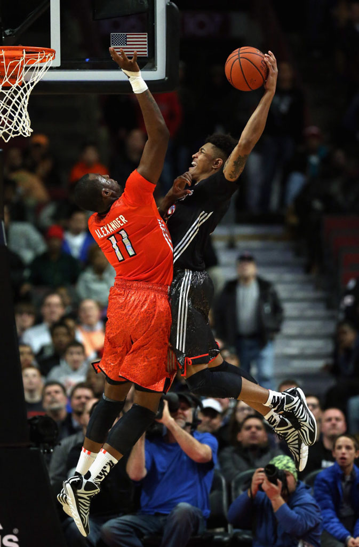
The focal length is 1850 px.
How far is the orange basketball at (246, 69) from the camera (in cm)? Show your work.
Edges: (246, 46), (246, 91)
Real span ≈ 29.6 cm
Span in pixels = 91 - 46 = 45 px
Depth = focal length × real span / span in pixels = 1850 × 29.6 / 45 = 1216.9 cm
